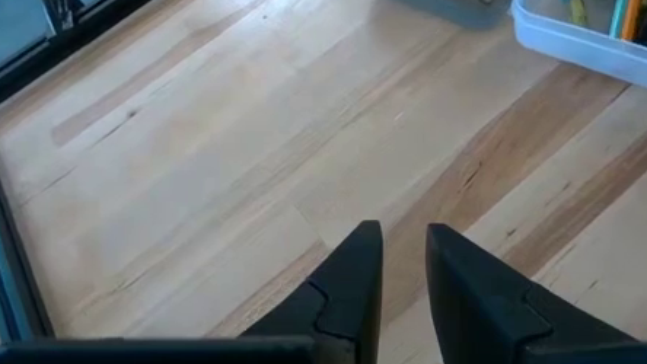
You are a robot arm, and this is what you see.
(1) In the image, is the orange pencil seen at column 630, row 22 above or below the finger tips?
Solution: above
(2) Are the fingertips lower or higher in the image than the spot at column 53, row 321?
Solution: higher
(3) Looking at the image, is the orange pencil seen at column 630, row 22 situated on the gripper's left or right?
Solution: right
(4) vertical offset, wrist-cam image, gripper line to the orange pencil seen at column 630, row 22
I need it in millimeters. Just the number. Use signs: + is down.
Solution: -39
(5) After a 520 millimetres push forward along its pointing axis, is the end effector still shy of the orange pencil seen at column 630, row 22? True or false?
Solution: false
